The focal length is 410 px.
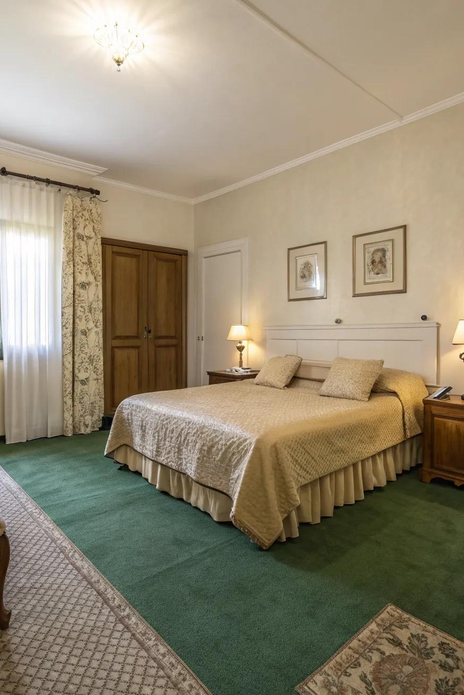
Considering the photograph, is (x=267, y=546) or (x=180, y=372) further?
(x=180, y=372)

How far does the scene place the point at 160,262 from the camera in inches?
218

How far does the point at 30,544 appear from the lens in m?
2.26

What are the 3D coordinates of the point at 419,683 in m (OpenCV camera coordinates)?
(0.61, 1.09, 1.36)

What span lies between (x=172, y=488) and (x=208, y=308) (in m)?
3.31

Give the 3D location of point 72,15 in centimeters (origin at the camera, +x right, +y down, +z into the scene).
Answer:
(-95, -197, 235)

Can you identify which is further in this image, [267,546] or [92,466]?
[92,466]

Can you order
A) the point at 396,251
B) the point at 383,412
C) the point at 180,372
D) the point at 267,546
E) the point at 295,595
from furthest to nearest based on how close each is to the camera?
the point at 180,372, the point at 396,251, the point at 383,412, the point at 267,546, the point at 295,595

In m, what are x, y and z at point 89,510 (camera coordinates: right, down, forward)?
(-0.92, 1.05, 2.66)

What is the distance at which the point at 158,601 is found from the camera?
5.80ft

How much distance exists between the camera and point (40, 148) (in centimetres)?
421

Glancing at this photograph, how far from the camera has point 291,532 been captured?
89.5 inches

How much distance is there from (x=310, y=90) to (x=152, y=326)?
336cm

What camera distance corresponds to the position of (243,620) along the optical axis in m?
1.65

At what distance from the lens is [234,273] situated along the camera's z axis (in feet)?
17.5

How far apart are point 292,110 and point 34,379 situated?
3662 millimetres

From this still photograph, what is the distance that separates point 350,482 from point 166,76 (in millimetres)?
3178

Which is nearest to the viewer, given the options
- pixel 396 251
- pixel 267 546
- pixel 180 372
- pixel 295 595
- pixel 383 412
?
pixel 295 595

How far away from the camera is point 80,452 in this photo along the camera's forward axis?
390cm

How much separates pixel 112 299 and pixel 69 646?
3.97m

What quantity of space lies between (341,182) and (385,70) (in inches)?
49.0

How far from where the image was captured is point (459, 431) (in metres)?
2.96

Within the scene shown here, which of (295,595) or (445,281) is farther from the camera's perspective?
(445,281)
